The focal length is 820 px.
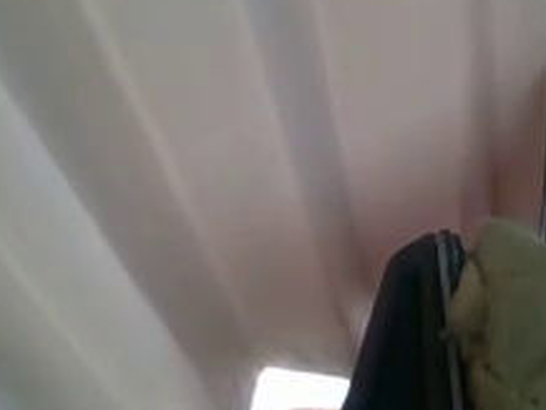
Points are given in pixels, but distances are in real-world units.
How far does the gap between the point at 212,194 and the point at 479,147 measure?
33.3cm

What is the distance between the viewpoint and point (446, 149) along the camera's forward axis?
3.060 ft

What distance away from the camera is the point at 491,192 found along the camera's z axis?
1018 mm

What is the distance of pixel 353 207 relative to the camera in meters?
0.937

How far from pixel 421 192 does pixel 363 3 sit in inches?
10.86

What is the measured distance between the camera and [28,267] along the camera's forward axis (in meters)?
0.775

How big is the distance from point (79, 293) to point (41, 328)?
0.061 meters

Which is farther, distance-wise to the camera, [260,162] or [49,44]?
[260,162]

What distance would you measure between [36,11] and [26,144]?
10.1cm

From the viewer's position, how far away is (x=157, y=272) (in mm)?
839

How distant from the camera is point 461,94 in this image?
0.885m

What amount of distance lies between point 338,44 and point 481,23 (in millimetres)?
164

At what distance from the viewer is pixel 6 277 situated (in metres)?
0.781

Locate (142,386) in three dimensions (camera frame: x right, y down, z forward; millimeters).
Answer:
(-146, 205, 942)

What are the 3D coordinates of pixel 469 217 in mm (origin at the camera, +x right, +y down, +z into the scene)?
(247, 14, 1021)

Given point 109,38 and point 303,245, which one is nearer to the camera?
point 109,38

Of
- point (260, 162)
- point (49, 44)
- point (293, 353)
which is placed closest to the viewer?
point (49, 44)

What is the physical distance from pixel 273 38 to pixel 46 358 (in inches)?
15.70

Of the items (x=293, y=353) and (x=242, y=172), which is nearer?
(x=242, y=172)

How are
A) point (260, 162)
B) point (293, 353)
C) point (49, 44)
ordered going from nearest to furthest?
1. point (49, 44)
2. point (260, 162)
3. point (293, 353)

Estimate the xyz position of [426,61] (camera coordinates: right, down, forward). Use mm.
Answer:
(155, -145, 835)

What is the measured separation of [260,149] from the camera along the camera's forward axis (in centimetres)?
78.8

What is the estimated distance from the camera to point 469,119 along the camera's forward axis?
0.918 metres
